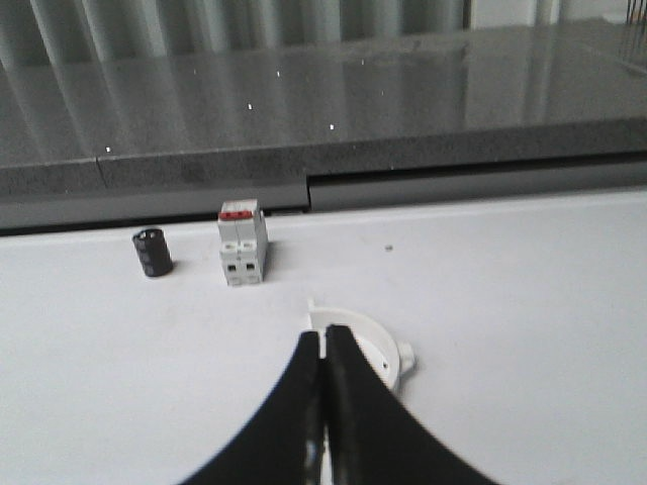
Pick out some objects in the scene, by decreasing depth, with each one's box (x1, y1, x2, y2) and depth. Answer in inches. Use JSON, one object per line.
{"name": "black cylinder", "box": [132, 228, 173, 277], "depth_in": 19.1}
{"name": "white round plastic object", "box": [308, 299, 415, 390], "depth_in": 15.1}

